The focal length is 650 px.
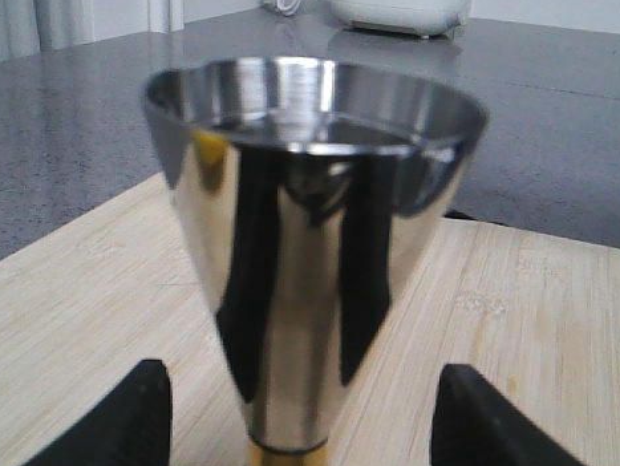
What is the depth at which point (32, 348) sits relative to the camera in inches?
8.76

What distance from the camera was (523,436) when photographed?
89 mm

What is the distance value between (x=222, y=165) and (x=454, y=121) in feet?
0.125

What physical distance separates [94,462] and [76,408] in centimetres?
12.9

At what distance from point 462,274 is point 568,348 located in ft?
0.192

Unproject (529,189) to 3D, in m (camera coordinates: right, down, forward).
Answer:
(0.148, -0.030, 0.444)

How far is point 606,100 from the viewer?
2.317 feet

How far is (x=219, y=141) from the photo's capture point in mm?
73

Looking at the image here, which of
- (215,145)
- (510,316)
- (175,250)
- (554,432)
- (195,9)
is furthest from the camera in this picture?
(195,9)

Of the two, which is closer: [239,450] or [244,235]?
[244,235]

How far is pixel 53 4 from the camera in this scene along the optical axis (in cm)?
72.6

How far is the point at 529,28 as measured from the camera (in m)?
1.180

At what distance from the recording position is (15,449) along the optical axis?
0.181 m

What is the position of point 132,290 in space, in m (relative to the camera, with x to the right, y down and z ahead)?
(-0.070, 0.023, 0.259)

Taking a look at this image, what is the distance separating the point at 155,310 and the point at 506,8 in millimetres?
1167

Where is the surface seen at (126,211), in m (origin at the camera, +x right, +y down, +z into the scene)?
(-0.090, -0.011, 0.323)

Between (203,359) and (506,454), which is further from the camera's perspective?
(203,359)

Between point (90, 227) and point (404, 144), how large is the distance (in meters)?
0.234

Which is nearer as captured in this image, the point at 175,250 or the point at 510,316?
the point at 510,316

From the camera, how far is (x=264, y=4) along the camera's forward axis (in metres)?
1.159

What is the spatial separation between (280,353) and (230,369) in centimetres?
1.2

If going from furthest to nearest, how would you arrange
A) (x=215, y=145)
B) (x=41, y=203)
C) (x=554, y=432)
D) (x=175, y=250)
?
(x=41, y=203)
(x=175, y=250)
(x=554, y=432)
(x=215, y=145)

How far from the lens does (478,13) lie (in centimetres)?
125.4
